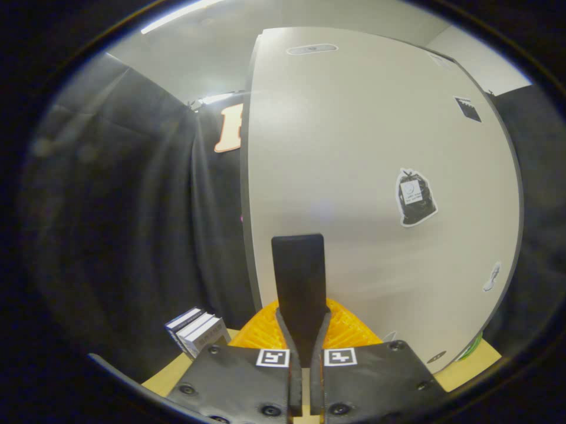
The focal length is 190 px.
> Can you tell me whether the shoe cabinet door at (348, 153) or point (234, 270) is closer to the camera?
the shoe cabinet door at (348, 153)
> Can you tell me whether point (155, 294) or point (357, 159) is closer to the camera?
point (357, 159)
> Can you tell me whether point (154, 217) or point (333, 194) is closer to the camera?
point (333, 194)
> Depth reading at point (311, 122)? No need to be exact.
157 mm
> In this picture, how far from the camera is point (365, 121)? No need to be exact.
147 mm
> how far is it the shoe cabinet door at (348, 153) to point (333, 194)
No need to be exact.
43 mm
